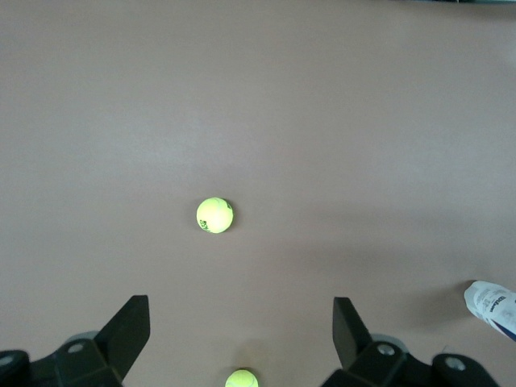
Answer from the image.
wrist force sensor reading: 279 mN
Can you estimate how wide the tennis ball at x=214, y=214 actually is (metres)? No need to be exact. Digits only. 0.07
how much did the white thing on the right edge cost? can't tell that from a photo
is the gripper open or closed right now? the gripper is open, with a wide gap between its two fingers.
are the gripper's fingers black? yes, they're black
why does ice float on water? ice is less dense than liquid water, so it floats.
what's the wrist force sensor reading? 279 mN
